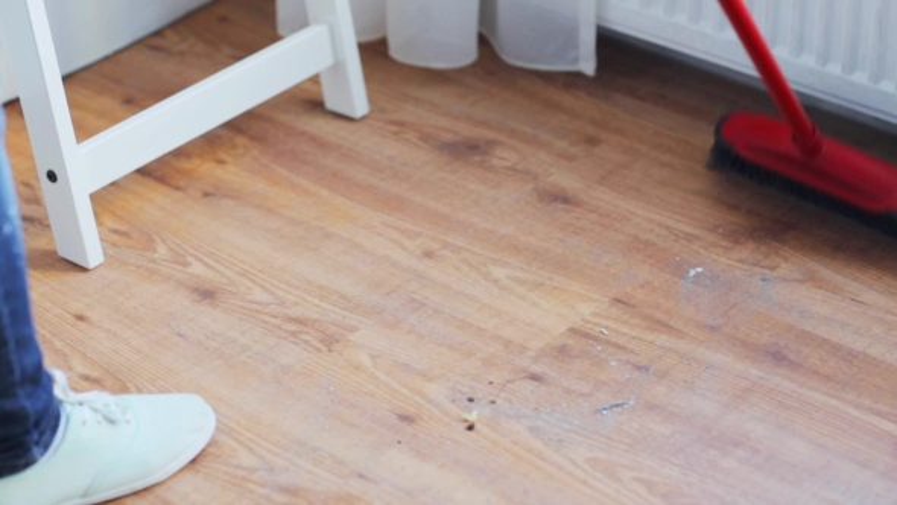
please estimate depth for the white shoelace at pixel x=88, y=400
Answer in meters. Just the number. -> 1.78
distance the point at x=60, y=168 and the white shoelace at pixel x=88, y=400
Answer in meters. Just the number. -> 0.36
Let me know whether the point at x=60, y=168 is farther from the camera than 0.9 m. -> yes
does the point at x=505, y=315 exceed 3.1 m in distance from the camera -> no
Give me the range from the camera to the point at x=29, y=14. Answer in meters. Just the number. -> 1.93
